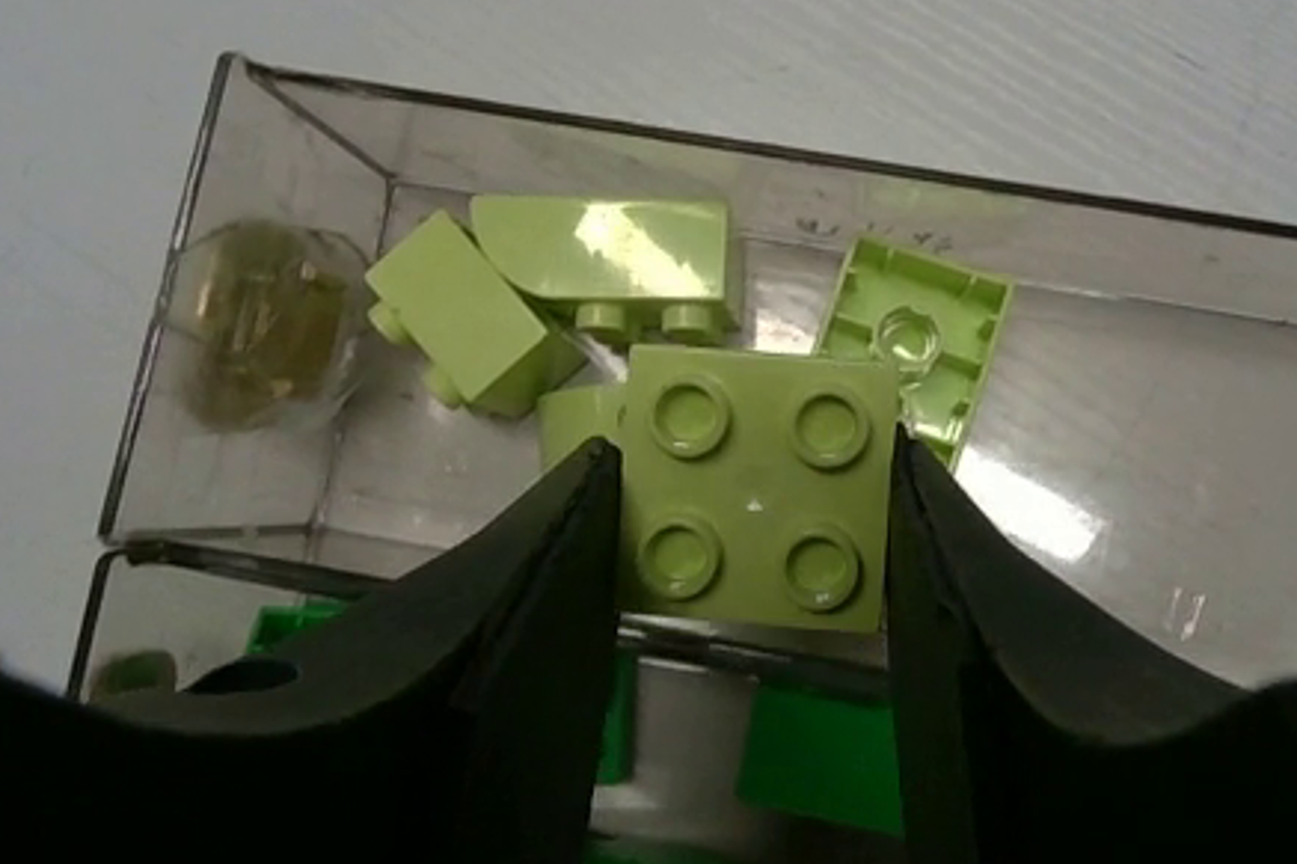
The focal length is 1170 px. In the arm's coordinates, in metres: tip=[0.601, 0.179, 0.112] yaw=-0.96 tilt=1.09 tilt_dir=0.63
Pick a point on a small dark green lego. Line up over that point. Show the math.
Small dark green lego: at (820, 752)
Where the gripper would land: (756, 467)
Gap right in the image ≈ 0.008 m
Gap up in the image ≈ -0.042 m
Image right, in the arm's axes = (cos(yaw), sin(yaw)) = (cos(-0.96), sin(-0.96)) = (0.574, -0.819)
Image up, in the arm's axes = (-sin(yaw), cos(yaw)) = (0.819, 0.574)
Move = gap right × image right + gap up × image up = 0.008 × (0.574, -0.819) + (-0.042) × (0.819, 0.574) = (-0.030, -0.031) m
Target = tip + move = (0.601, 0.179) + (-0.030, -0.031) = (0.571, 0.148) m
Length of the move = √((-0.030)² + (-0.031)²) = 0.043 m
Lined up already (within 0.02 m)? 0.043 ≥ 0.02, so no
